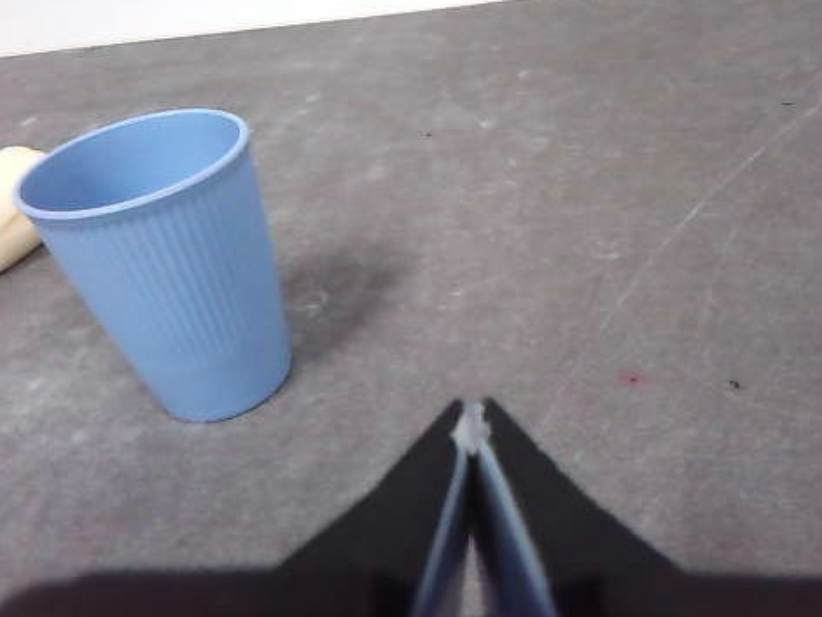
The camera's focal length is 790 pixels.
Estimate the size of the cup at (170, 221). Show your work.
Real span ≈ 12.3 cm
Edges: (105, 126), (282, 383)
Span in the image = √((282 − 105)² + (383 − 126)²) = 312 px
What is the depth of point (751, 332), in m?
0.310
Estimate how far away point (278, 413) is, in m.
0.316
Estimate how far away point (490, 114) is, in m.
0.527
